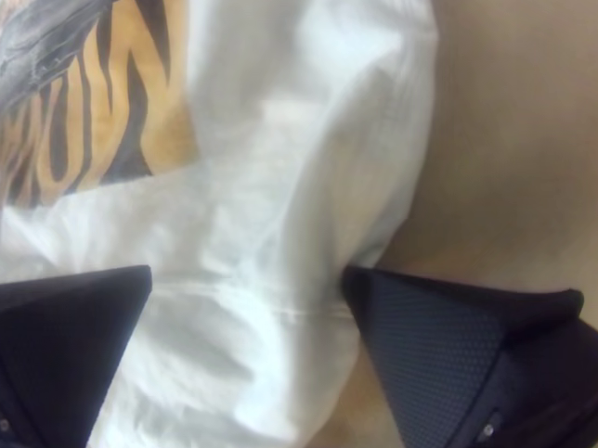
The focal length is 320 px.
estimated depth of point (84,296) (cm) = 6.5
estimated depth of point (235,81) (cm) = 11.4
estimated depth of point (214,313) (cm) = 12.3
estimated depth of point (171,266) (cm) = 12.3
estimated depth of point (477,213) (cm) = 9.4
